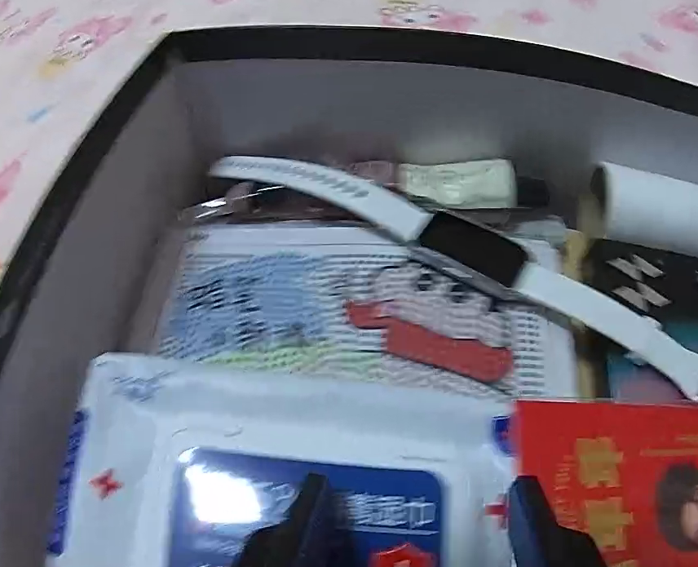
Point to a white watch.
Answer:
[470,245]

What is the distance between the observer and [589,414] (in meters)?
0.131

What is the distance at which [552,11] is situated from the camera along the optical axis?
38.9cm

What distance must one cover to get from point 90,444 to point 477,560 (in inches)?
4.56

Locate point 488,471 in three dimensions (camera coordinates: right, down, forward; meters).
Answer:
(0.038, 0.051, 0.126)

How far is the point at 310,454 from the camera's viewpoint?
0.416 feet

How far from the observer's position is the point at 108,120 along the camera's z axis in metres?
0.161

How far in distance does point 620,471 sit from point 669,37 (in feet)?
1.499

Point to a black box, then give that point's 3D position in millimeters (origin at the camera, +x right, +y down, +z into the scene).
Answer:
(478, 51), at (48, -94, 179)

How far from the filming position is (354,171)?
21.9 cm

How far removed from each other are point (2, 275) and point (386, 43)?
0.514 feet

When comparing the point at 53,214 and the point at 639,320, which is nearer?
the point at 53,214

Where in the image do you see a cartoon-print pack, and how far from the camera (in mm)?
(355,311), 183 mm

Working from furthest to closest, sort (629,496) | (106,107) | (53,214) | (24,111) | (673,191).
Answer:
(24,111) > (673,191) > (106,107) > (53,214) > (629,496)

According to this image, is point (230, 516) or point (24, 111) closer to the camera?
point (230, 516)

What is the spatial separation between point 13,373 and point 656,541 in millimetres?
188

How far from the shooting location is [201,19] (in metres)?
0.388

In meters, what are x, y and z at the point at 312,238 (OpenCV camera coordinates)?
(-0.015, -0.018, 0.203)

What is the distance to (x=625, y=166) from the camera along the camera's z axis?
0.200 metres

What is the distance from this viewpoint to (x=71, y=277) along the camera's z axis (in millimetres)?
147

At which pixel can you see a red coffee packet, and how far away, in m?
(690, 507), 0.110 m

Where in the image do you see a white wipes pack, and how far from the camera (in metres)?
(258, 466), 0.125 metres

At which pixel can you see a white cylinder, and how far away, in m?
(690, 217), 0.187 m
